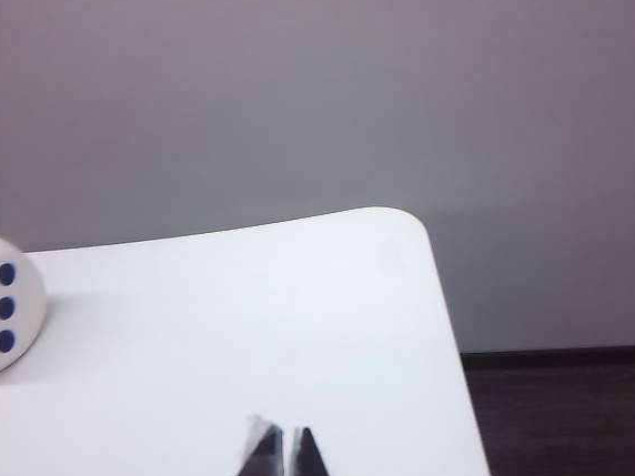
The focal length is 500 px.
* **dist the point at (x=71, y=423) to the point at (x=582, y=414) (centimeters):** 105.7
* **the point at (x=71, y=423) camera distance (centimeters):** 34.3
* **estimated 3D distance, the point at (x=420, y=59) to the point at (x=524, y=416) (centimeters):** 79.3
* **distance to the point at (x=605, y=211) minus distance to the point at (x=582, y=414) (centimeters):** -19.4
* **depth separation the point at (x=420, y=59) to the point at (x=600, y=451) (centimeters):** 27.3
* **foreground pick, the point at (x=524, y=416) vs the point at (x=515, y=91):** point at (x=515, y=91)
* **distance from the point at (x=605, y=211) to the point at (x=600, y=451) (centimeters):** 49.7
